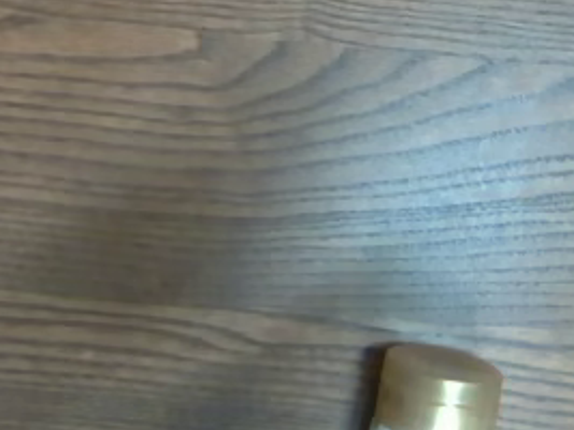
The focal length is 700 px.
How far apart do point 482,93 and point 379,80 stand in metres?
0.047

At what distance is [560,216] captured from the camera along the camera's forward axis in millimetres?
303

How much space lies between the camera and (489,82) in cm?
30.6

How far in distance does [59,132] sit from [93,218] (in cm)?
4.1

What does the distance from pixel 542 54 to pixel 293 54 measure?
0.113 metres

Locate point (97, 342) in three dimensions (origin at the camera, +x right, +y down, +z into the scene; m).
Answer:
(-0.081, 0.055, 0.312)

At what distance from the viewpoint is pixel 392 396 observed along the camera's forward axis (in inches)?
10.64

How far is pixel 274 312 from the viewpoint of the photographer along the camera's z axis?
1.012 feet

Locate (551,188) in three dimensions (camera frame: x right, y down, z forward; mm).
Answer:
(119, -12, 304)

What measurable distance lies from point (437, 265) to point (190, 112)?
128 mm

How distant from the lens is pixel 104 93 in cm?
31.4

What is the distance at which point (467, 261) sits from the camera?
305mm

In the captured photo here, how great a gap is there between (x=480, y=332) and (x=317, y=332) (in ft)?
0.236

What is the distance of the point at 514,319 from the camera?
0.996 ft

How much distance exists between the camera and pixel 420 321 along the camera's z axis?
0.305 meters

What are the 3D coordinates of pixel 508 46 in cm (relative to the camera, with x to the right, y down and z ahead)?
(10.0, -7.6, 30.6)

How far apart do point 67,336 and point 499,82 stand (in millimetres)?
220

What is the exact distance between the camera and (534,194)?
304 mm
